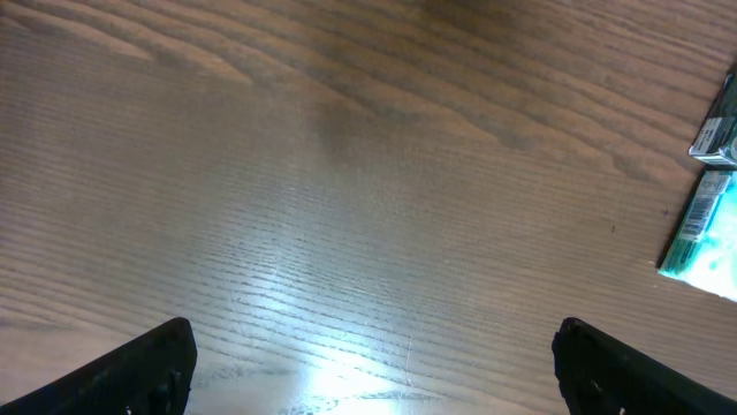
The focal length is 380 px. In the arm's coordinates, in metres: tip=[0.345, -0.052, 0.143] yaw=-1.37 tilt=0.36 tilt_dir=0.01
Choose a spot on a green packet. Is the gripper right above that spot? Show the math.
Green packet: pixel (699, 263)
Spot straight below the gripper: (353, 235)
Offset right in the picture ≈ 0.218 m
Offset up in the picture ≈ -0.013 m
Picture right, in the arm's axes = (cos(yaw), sin(yaw)) = (cos(-1.37), sin(-1.37)) = (0.199, -0.980)
Picture up, in the arm's axes = (-sin(yaw), cos(yaw)) = (0.980, 0.199)
Move = offset right · picture right + offset up · picture up = 0.218 · (0.199, -0.980) + (-0.013) · (0.980, 0.199) = (0.031, -0.216) m
New position = tip + move = (0.345, -0.052) + (0.031, -0.216) = (0.376, -0.268) m
Distance to move = √(0.031² + (-0.216)²) = 0.218 m
Lined up (within 0.02 m)? 0.218 ≥ 0.02, so no
